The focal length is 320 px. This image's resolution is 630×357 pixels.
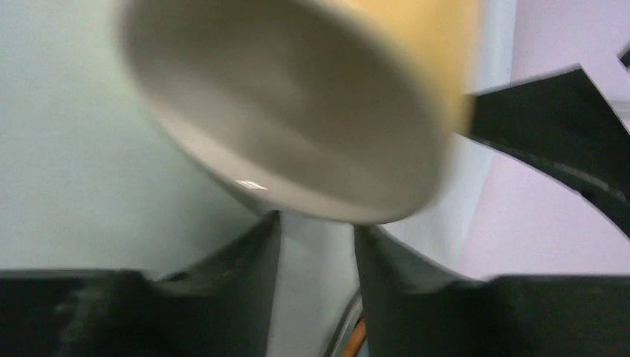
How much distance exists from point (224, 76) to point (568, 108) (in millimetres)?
160

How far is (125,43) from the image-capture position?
0.263 feet

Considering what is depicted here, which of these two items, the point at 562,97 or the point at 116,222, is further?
the point at 562,97

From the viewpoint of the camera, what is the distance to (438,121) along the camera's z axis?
6.2cm

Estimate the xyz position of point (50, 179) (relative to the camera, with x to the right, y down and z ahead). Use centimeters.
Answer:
(-6.9, 0.0, 8.1)

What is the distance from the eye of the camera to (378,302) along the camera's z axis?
0.274 feet

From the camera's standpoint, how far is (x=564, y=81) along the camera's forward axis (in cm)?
15.8

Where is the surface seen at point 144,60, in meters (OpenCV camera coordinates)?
(-0.046, -0.031, 0.084)

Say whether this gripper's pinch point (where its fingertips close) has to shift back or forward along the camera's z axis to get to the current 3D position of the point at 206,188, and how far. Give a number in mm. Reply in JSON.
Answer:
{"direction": "back", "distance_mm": 28}

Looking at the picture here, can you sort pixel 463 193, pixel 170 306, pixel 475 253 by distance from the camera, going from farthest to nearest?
pixel 475 253 → pixel 463 193 → pixel 170 306

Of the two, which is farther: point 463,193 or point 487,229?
point 487,229

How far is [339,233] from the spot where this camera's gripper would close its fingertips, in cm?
6.9

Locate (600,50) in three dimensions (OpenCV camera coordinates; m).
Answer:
(0.540, -0.247, 0.604)

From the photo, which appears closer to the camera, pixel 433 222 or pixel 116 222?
pixel 116 222

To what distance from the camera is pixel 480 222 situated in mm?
664

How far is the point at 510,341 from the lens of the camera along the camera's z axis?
0.109 feet

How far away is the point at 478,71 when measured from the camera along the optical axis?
0.448 meters

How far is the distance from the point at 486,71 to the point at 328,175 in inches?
19.30

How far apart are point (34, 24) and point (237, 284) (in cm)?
7.6

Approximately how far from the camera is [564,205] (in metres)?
0.622

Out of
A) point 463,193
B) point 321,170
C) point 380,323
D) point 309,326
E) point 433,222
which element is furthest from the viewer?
point 463,193

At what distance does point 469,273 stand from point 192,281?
666mm

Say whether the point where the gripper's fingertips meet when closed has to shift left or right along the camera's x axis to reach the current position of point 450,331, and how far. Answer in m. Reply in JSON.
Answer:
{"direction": "right", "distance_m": 0.020}

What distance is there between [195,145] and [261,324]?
6.0 centimetres

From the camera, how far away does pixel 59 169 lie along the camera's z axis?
0.270ft

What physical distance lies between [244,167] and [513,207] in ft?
2.283

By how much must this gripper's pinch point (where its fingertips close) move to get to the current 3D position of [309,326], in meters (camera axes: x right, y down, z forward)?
(-0.005, 0.078, 0.059)
